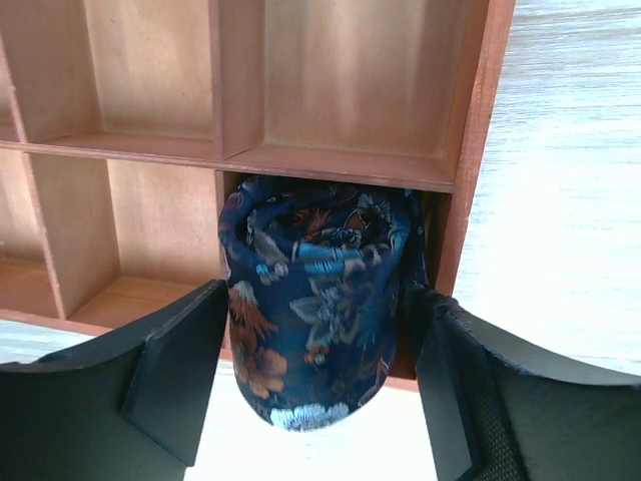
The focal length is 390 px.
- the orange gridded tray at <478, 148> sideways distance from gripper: Right 2.0 in.
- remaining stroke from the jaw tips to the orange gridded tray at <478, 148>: 0.7 in.
